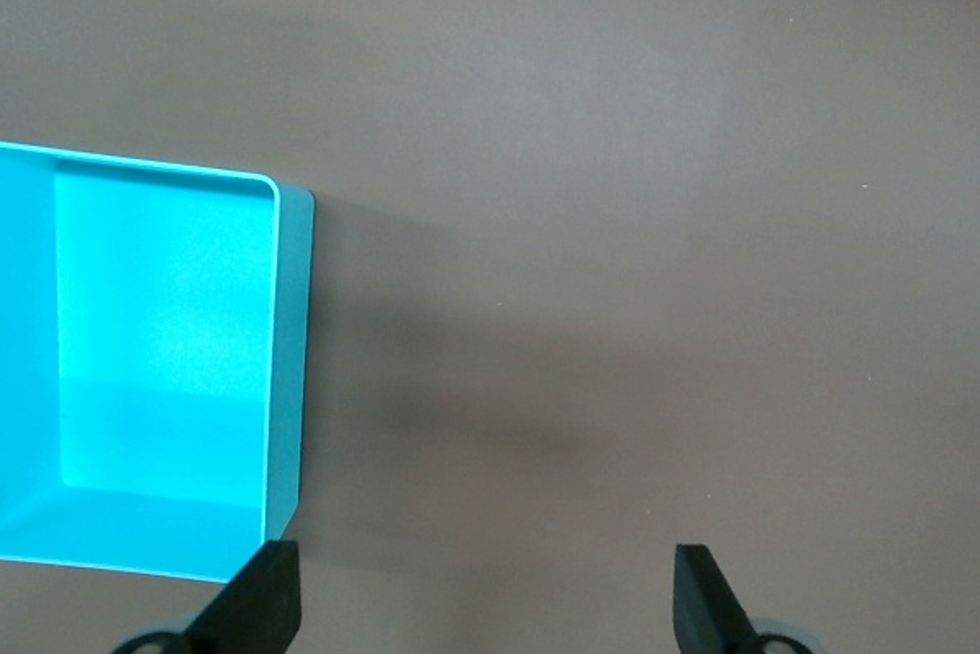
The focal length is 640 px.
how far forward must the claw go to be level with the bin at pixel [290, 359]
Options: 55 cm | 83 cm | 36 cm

36 cm

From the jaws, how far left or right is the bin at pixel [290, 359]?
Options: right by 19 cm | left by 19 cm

left by 19 cm

